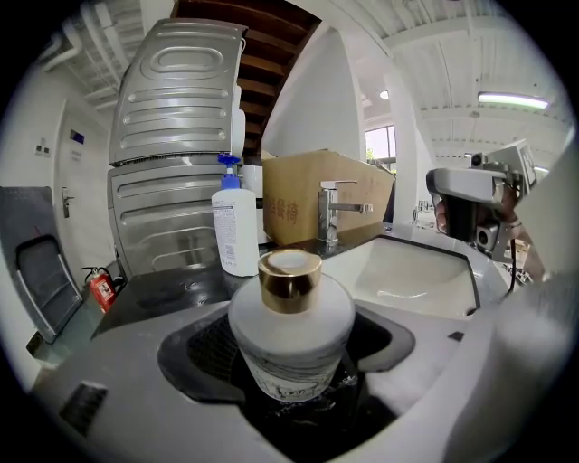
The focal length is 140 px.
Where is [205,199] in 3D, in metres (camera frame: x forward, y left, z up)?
(0.452, 0.312, 0.118)

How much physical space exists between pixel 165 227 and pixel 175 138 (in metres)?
0.320

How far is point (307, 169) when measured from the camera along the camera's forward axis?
454 mm

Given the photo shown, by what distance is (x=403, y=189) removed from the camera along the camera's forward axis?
3.984 ft

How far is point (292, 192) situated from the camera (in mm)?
543

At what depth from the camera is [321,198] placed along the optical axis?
370mm

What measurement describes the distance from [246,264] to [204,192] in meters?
0.386

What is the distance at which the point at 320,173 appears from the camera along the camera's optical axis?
0.425 m

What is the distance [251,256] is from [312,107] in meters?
1.512

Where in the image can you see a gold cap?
[289, 275]

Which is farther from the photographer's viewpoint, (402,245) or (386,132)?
(386,132)

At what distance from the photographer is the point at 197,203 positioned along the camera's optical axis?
44.0 centimetres

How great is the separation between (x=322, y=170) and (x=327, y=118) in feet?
3.139

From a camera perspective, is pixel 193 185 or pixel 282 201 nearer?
pixel 193 185

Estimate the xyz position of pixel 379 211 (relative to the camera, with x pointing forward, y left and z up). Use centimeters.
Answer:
(64.1, -47.0, 10.6)

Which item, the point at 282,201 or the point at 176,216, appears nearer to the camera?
the point at 176,216

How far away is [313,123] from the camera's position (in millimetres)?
1082

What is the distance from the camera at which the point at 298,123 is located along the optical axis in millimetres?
1242
